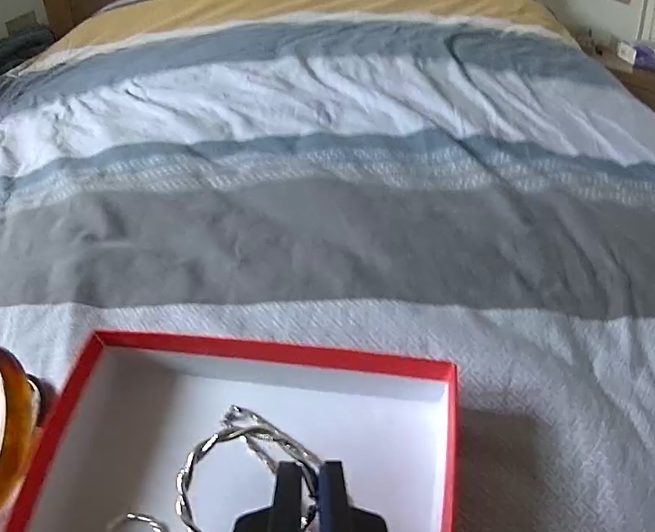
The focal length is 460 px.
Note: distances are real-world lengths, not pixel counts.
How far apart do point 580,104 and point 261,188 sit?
542mm

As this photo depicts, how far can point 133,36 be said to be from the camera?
1076mm

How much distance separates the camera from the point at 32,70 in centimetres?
107.4

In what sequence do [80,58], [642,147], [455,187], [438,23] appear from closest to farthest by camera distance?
[455,187] → [642,147] → [438,23] → [80,58]

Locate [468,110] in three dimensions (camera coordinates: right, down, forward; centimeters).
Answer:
(17.7, -20.3, 53.8)

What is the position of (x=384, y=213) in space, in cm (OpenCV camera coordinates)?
(4.6, -4.3, 36.7)

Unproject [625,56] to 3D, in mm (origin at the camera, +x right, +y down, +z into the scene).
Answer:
(1086, -838, 1292)

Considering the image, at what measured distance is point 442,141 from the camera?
46.4 cm

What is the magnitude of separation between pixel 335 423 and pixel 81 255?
264 mm

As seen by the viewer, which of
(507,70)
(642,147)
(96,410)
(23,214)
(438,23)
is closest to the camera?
(96,410)

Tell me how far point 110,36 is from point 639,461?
1443 mm

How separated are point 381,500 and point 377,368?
6.6 cm

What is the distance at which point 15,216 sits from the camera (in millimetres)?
429

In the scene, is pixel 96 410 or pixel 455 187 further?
pixel 455 187

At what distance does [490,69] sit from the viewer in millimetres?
719

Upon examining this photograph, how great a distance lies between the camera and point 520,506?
0.19 m

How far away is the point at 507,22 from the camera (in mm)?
996

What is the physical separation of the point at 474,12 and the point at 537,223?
0.96 metres

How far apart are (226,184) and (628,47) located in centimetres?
166.3

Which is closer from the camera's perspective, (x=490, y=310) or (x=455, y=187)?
(x=490, y=310)

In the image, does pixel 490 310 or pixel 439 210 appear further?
pixel 439 210

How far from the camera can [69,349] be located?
0.907 feet

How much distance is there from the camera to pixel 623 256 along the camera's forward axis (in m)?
0.32
